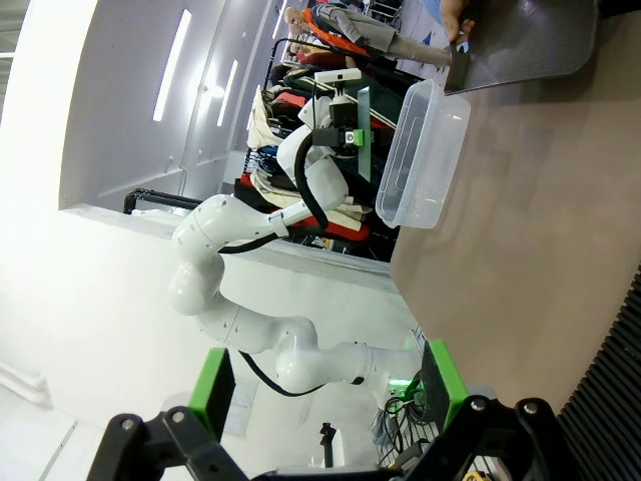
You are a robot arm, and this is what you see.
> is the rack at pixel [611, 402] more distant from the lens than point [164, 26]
Nope.
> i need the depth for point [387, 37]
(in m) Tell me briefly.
Point [387, 37] appears at a camera distance of 2.883 m.
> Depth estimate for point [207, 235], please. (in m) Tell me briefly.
In this image, the depth of point [207, 235] is roughly 0.717 m.
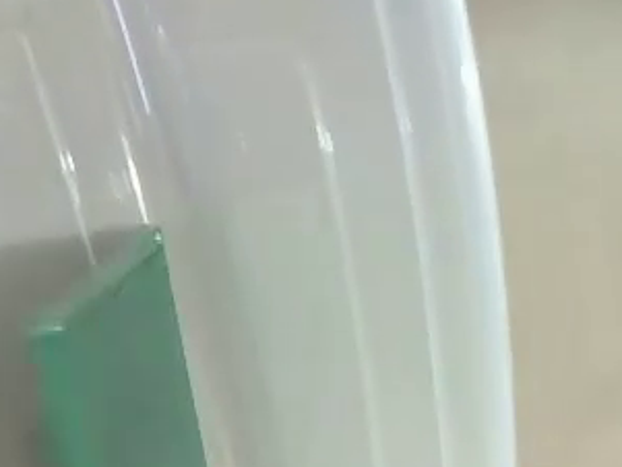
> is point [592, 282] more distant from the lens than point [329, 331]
Yep.
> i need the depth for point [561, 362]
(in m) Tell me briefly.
Point [561, 362] appears at a camera distance of 0.341 m.
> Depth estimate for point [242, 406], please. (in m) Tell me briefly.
In this image, the depth of point [242, 406] is roughly 0.232 m.
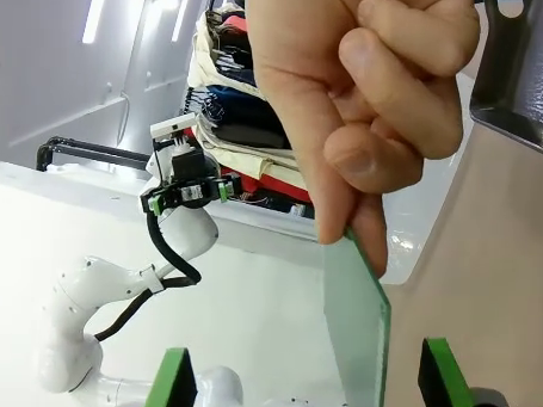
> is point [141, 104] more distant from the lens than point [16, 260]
Yep.
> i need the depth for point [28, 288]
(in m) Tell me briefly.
Point [28, 288] appears at a camera distance of 1.978 m.
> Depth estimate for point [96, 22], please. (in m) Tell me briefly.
In this image, the depth of point [96, 22] is roughly 2.950 m.
